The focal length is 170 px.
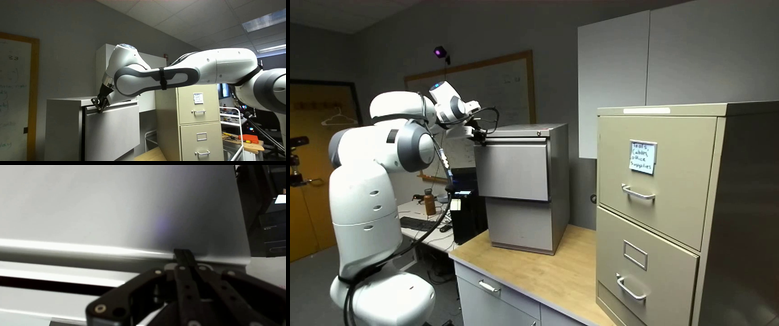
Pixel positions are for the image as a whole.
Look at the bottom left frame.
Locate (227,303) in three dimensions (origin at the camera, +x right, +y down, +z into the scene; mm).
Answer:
(42, 29, 86)

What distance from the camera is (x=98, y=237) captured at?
18.6 cm

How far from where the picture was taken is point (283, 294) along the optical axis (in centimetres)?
9.7

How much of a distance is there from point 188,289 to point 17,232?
0.197 m

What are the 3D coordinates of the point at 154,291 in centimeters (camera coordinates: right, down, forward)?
(0.8, 3.2, 11.8)

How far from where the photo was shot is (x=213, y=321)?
67 millimetres

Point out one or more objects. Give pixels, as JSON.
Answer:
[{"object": "flat light-grey metal top drawer", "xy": [113, 207]}]

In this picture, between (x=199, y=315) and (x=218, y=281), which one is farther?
(x=218, y=281)

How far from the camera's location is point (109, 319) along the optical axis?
79mm

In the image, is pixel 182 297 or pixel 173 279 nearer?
pixel 182 297

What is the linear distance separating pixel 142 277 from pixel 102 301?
0.107ft

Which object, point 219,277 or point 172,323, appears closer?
point 172,323

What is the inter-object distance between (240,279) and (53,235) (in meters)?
0.182

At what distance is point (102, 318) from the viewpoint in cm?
7.7

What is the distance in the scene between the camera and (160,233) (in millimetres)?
183

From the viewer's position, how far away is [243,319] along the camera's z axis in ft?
0.243

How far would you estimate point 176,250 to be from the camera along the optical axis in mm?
169
